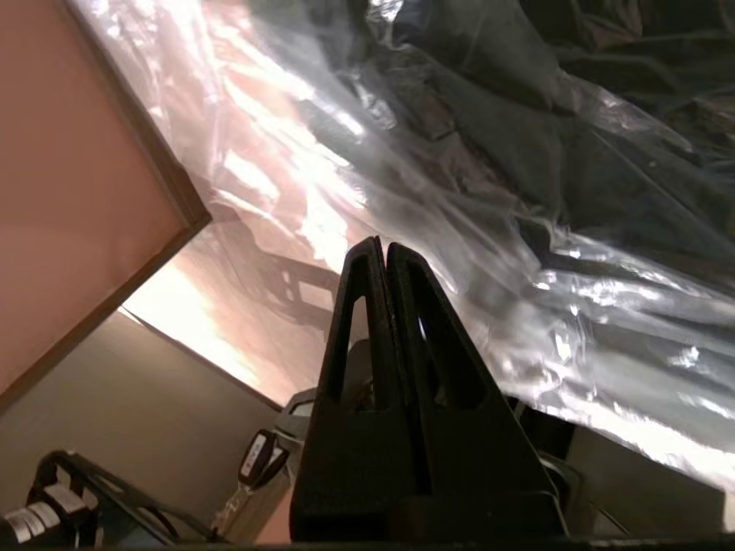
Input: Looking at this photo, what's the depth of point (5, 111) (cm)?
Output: 52.6 cm.
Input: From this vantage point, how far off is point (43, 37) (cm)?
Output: 53.7 cm.
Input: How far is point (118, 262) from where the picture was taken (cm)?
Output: 68.6 cm.
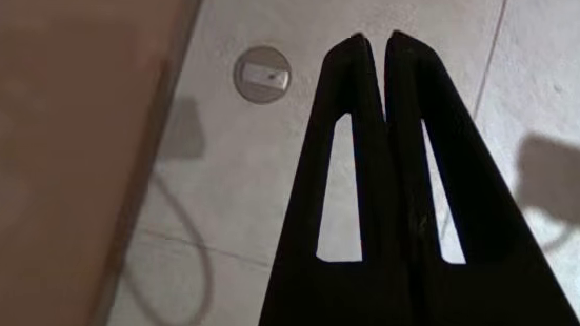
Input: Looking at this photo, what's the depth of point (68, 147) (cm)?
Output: 48.1 cm.
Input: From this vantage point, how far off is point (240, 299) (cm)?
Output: 71.5 cm.
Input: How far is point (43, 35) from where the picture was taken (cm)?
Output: 38.6 cm.
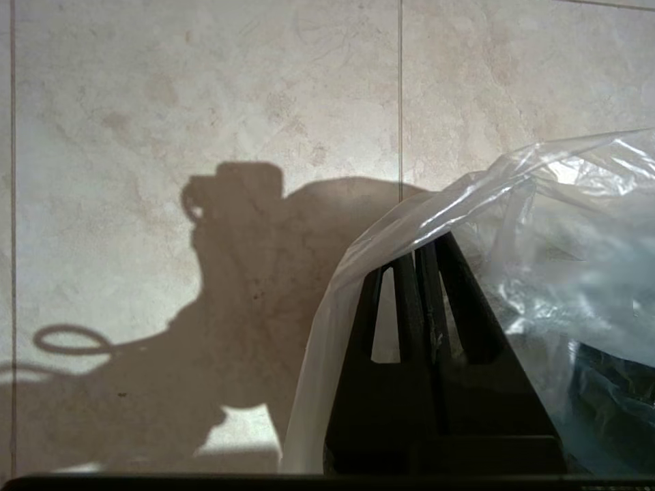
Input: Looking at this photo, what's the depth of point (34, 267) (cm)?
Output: 37.4 cm.
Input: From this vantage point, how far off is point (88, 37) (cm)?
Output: 38.4 cm.
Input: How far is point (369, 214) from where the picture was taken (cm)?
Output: 40.5 cm.
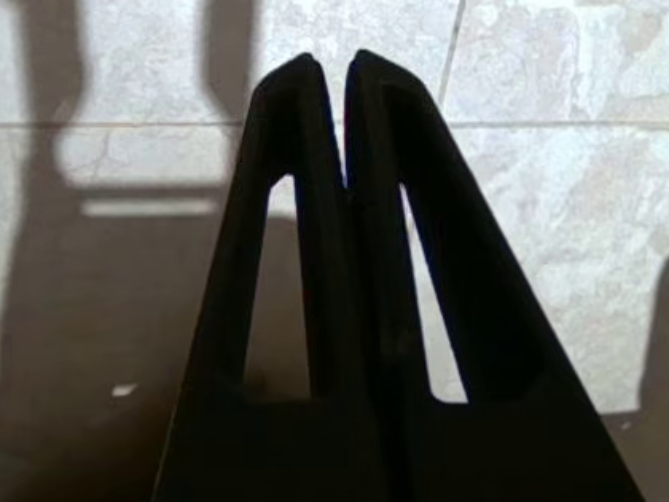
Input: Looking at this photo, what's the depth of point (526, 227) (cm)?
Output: 66.8 cm.
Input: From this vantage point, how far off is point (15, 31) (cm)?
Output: 49.3 cm.
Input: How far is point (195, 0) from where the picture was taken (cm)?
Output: 51.6 cm.
